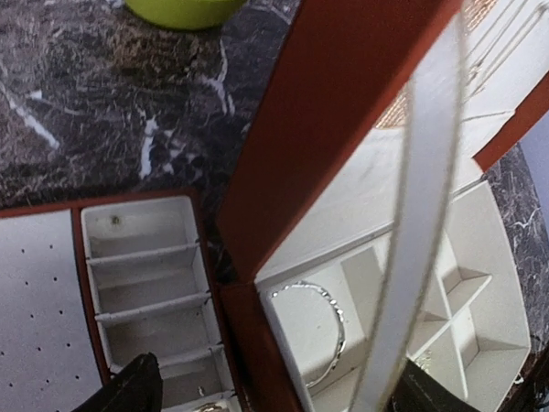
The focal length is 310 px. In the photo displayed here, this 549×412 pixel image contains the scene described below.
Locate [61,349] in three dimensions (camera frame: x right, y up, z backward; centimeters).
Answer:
(-8.9, -6.1, -10.2)

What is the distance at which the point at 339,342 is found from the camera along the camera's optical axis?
18.0cm

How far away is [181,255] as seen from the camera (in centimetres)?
14.6

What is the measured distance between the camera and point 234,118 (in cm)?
20.2

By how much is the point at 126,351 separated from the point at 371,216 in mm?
137

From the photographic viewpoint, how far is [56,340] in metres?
0.102

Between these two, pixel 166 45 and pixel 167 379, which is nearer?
pixel 167 379

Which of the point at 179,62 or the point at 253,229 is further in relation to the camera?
the point at 179,62

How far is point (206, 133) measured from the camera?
0.621 ft

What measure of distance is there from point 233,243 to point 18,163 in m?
0.132

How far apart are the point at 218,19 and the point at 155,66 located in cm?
5.6

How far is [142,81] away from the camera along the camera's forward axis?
0.179 m

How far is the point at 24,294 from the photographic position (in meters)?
0.101

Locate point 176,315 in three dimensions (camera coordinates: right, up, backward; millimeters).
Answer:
(-50, -56, -148)

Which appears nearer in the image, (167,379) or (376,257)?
(167,379)

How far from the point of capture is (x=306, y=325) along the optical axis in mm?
174

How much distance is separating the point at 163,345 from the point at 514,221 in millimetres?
478

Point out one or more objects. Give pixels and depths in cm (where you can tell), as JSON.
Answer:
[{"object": "hoop", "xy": [323, 336]}, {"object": "white ribbon stay", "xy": [416, 212], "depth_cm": 5.0}, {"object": "side tray", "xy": [142, 286], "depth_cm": 14.4}]
